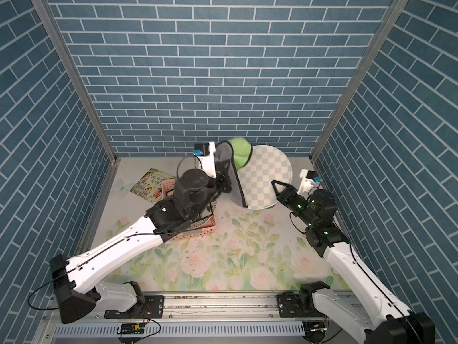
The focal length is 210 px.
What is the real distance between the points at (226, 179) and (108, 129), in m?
0.864
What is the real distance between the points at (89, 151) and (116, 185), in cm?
21.1
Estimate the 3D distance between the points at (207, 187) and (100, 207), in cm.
80.9
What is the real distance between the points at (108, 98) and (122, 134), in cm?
21.7
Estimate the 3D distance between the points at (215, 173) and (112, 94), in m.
0.738
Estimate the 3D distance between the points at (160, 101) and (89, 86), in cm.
31.3
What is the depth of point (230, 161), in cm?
62.0
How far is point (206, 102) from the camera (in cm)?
100.6
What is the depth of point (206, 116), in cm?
105.7
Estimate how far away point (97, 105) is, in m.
1.009
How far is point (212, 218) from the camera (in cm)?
89.2
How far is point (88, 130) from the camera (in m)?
1.022
